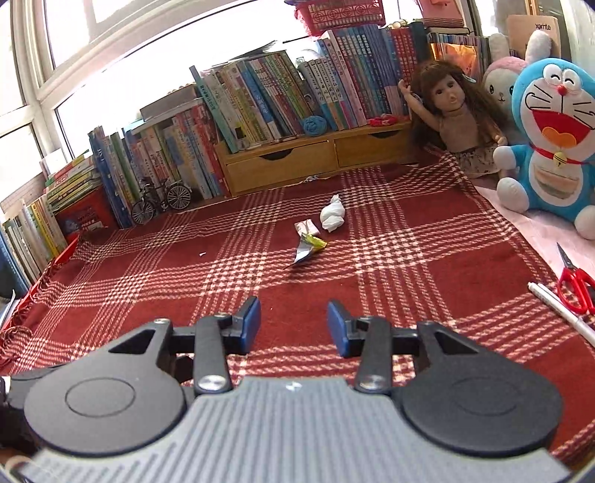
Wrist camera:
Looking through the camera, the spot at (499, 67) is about 34.0 centimetres away.
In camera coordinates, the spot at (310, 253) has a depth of 35.6 centimetres.
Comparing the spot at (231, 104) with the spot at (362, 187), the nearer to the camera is the spot at (362, 187).
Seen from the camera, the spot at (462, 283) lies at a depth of 25.4 centimetres.
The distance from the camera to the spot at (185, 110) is 57.0 centimetres.
